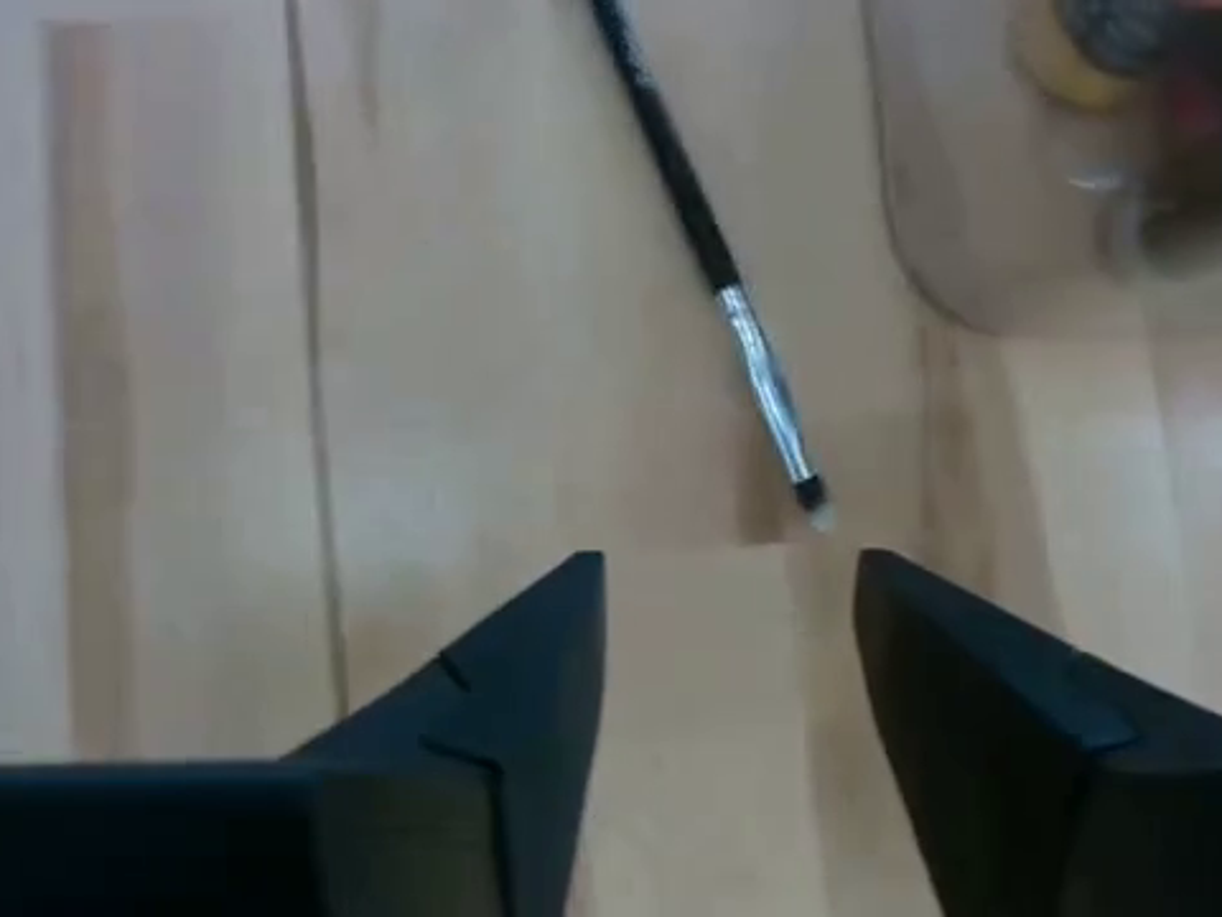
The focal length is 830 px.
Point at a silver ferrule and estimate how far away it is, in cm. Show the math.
Position in the image: (772, 398)
Edges: (728, 286), (806, 480)
Size in the image = √((806 - 728)² + (480 - 286)²) = 209 px
Physical size ≈ 4.2 cm
Distance = focal length × physical size / size in the image = 830 × 4.2 / 209 = 16.7 cm
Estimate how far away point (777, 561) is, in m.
0.166
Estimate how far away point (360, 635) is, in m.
0.153
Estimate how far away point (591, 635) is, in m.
0.092
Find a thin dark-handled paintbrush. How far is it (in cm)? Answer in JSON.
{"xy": [683, 187], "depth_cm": 16.9}
